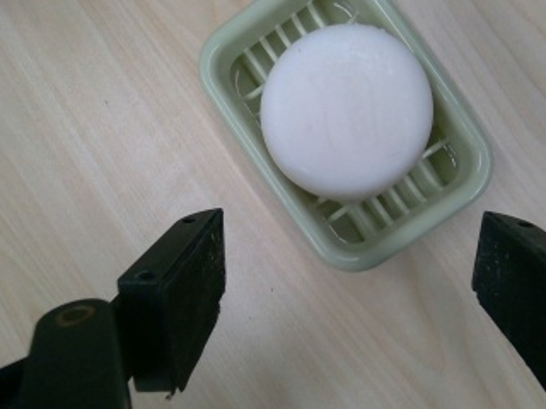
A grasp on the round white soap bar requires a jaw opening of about 6.3 cm.
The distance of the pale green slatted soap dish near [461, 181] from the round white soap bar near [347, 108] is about 6.0 cm.
